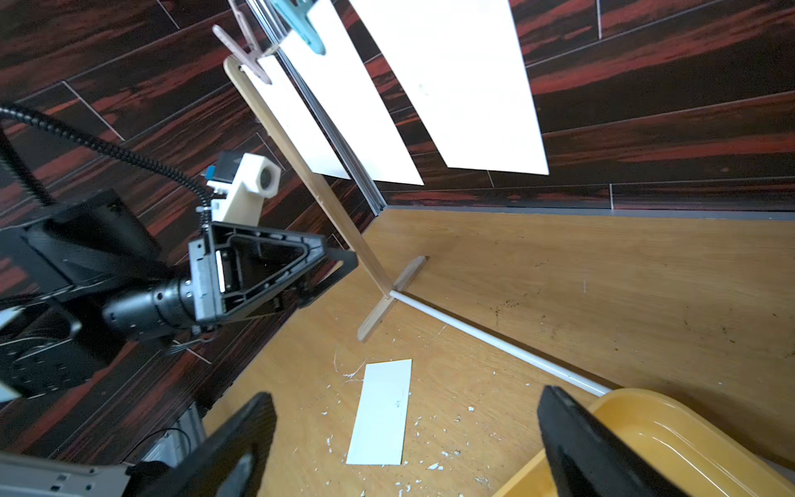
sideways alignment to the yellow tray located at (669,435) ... Right by 10.1 inches.
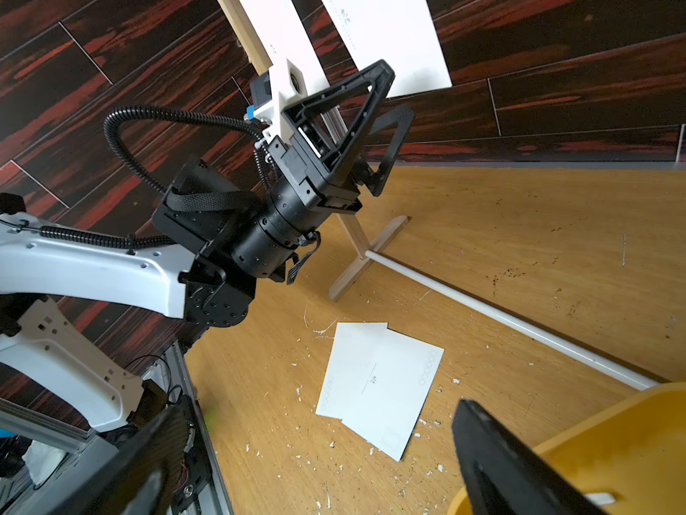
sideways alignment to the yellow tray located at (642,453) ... Right by 10.7 inches.
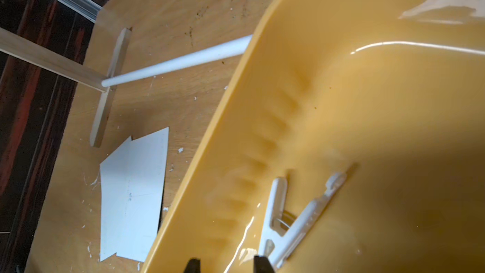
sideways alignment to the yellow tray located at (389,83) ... Right by 3.7 inches.
